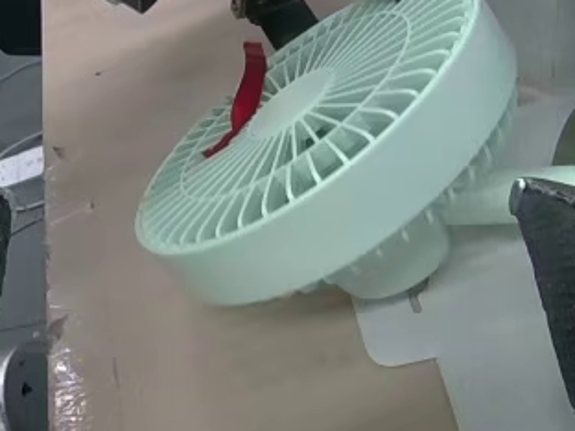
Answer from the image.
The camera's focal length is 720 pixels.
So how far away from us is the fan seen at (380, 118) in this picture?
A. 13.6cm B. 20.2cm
B.
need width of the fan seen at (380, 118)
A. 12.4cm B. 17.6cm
A.
